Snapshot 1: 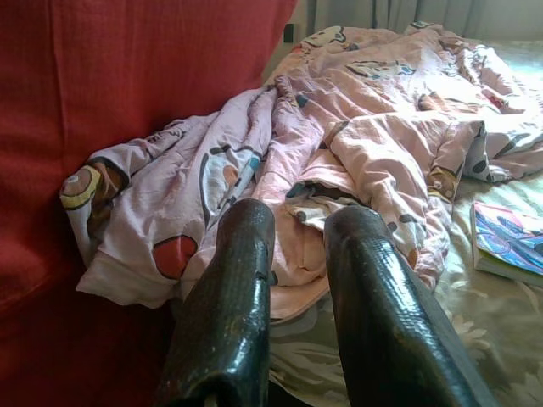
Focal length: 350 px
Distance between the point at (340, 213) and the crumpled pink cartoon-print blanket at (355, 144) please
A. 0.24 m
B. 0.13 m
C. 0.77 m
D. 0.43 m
D. 0.43 m
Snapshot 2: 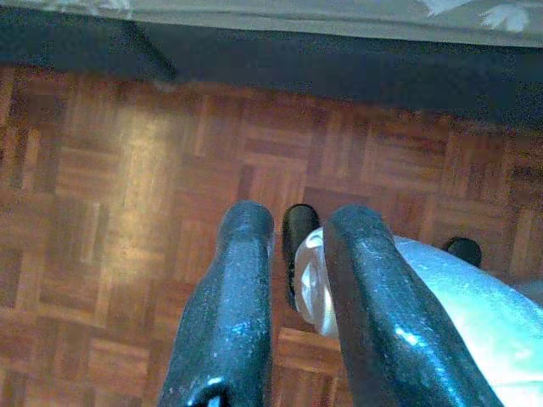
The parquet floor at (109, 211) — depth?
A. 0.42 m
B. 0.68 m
B. 0.68 m
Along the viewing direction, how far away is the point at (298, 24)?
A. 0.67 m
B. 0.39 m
B. 0.39 m
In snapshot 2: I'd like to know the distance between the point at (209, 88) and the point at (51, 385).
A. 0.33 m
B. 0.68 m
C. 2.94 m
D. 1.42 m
B. 0.68 m
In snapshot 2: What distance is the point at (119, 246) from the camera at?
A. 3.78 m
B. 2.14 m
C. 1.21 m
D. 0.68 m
D. 0.68 m
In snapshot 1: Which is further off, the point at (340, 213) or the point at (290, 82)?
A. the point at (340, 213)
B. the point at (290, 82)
B. the point at (290, 82)
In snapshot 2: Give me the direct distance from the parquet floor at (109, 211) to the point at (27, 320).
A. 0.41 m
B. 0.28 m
B. 0.28 m
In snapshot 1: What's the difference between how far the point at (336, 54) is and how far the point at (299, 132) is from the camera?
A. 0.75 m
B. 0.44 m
B. 0.44 m
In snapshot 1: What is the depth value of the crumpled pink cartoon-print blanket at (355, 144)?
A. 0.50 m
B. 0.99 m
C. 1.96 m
A. 0.50 m
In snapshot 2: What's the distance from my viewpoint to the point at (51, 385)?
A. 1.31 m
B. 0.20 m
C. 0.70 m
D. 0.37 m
C. 0.70 m
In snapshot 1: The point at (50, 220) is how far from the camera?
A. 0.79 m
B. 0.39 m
B. 0.39 m
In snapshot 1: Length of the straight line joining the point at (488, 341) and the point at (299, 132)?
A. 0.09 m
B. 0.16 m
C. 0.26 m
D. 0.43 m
D. 0.43 m
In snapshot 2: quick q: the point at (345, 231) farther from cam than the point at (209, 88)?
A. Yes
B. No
B. No
